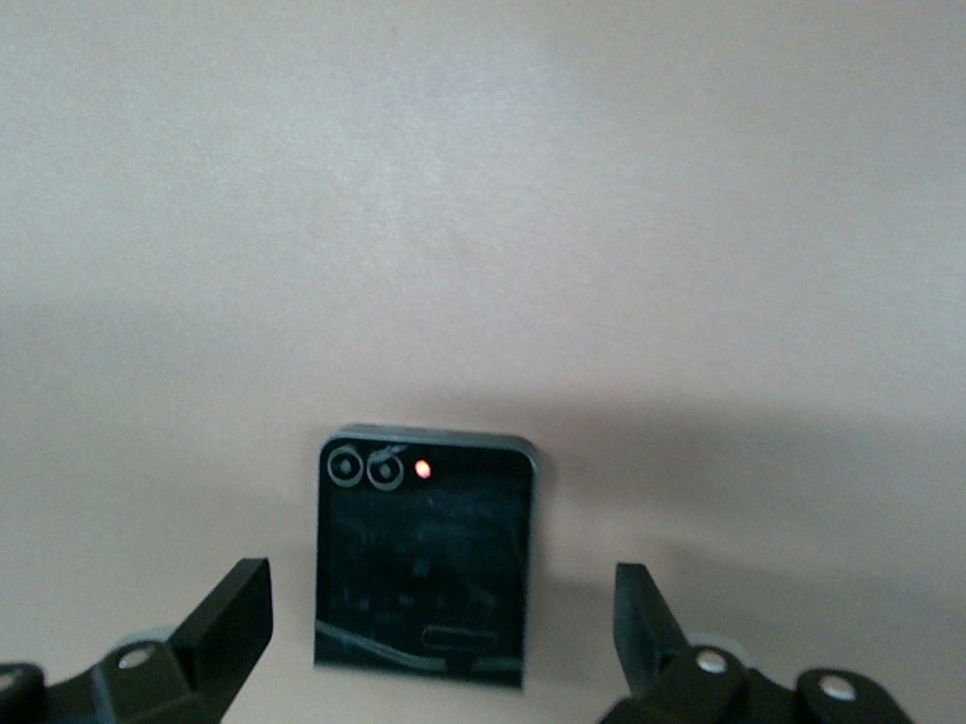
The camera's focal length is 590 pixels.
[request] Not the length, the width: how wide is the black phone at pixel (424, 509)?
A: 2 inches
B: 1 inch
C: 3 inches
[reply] C
